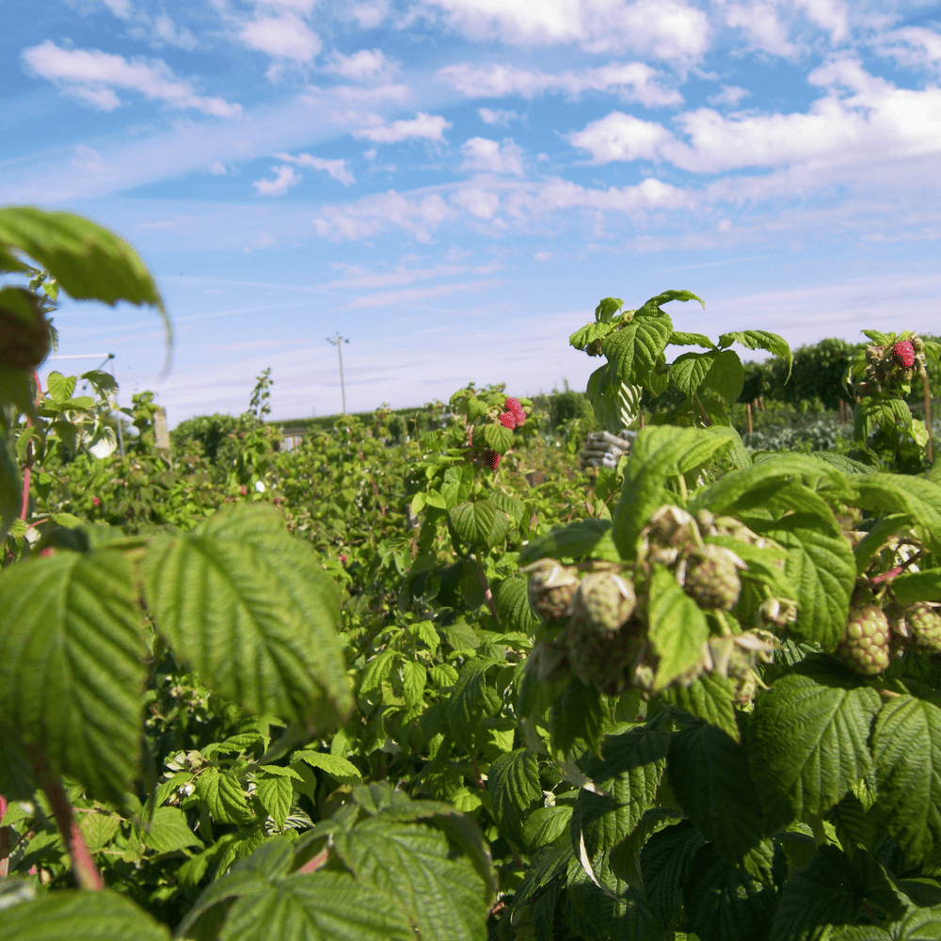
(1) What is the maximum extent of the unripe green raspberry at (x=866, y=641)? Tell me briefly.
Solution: Approximately 0.8 inches.
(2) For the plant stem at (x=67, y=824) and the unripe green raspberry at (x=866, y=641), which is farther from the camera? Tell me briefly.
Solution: The unripe green raspberry is further.
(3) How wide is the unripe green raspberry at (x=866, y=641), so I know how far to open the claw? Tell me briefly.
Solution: Somewhere near 0.5 inches.
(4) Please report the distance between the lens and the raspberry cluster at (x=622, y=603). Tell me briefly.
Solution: Looks like 8.9 inches.
